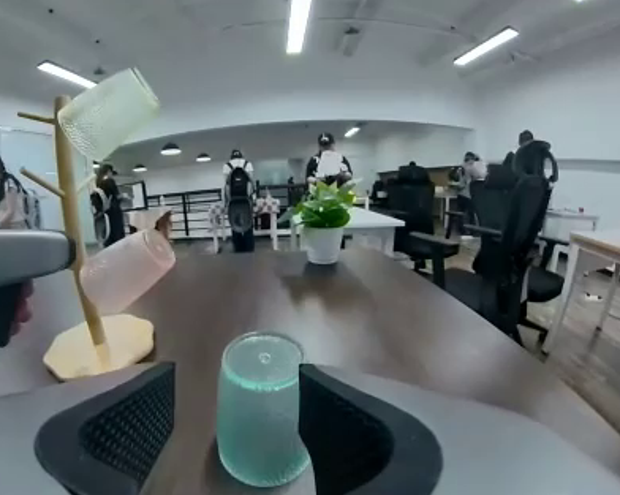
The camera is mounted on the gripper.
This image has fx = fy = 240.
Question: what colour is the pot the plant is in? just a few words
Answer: white

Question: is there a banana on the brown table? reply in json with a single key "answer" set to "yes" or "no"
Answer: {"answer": "no"}

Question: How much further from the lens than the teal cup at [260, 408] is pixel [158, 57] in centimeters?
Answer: 285 cm

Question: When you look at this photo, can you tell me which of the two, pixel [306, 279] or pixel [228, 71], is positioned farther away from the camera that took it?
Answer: pixel [228, 71]

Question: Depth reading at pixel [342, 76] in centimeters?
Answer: 393 cm

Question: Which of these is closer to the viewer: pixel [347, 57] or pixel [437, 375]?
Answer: pixel [437, 375]

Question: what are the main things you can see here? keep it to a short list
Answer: cups, a wooden stand, a potted plant, tables, office chairs, people

